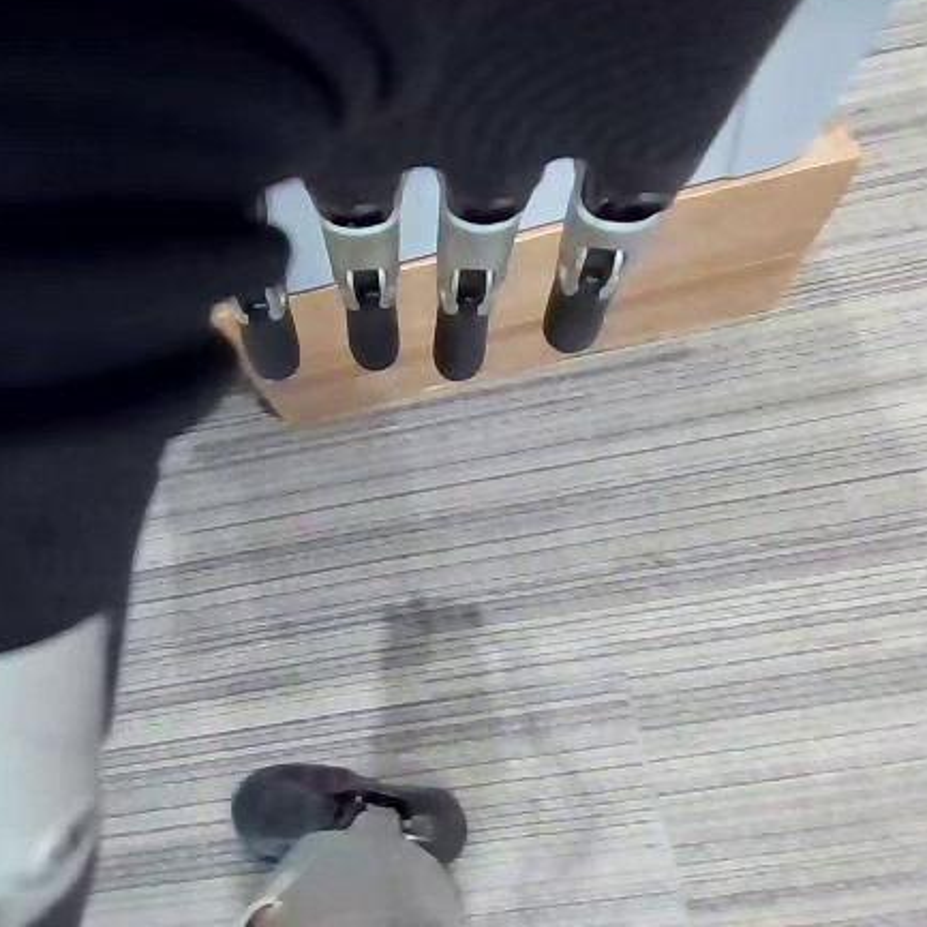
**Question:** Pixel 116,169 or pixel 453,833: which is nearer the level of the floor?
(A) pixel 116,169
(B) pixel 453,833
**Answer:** (B)

